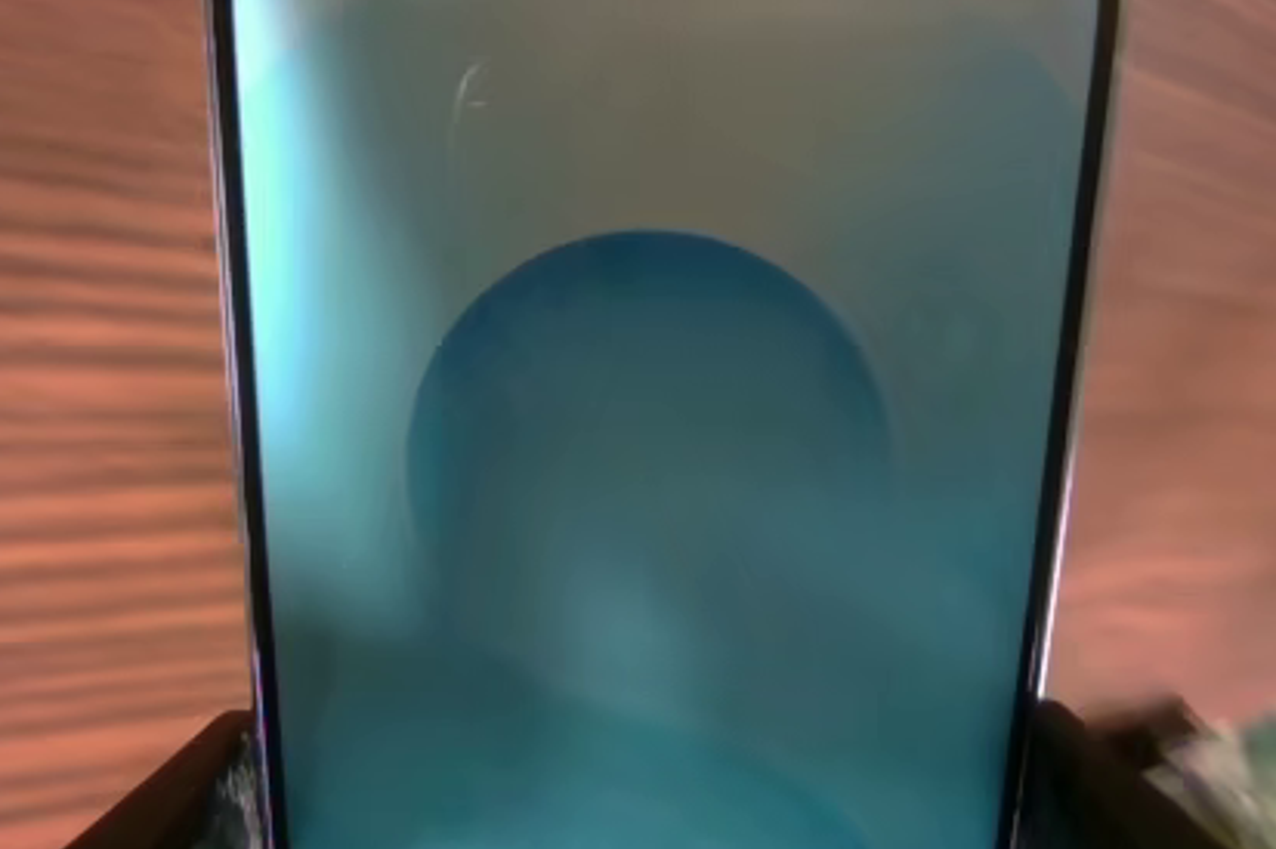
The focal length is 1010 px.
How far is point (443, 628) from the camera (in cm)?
8.2
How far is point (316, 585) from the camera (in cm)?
8.0
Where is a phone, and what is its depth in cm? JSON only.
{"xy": [662, 131], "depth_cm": 7.2}
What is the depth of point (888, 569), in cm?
8.1
